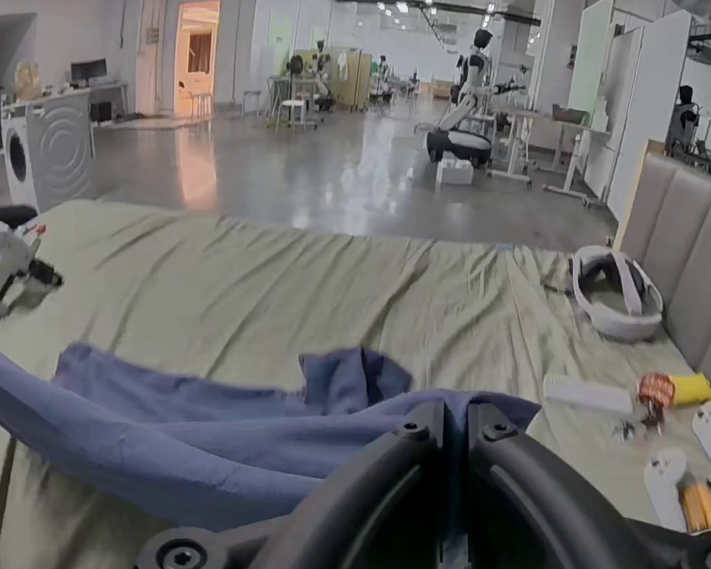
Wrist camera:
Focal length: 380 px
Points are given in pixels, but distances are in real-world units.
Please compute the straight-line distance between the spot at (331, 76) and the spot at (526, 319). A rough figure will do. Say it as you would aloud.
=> six hundred seventy-nine centimetres
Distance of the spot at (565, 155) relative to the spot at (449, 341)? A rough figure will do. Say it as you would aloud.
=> four hundred ninety-one centimetres
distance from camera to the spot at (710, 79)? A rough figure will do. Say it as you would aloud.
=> four hundred six centimetres
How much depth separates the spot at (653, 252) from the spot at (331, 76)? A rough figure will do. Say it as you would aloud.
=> five hundred fifty-seven centimetres
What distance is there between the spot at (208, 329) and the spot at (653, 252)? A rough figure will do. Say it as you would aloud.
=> ninety-seven centimetres
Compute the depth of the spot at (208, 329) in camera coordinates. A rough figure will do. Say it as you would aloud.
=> sixty-seven centimetres
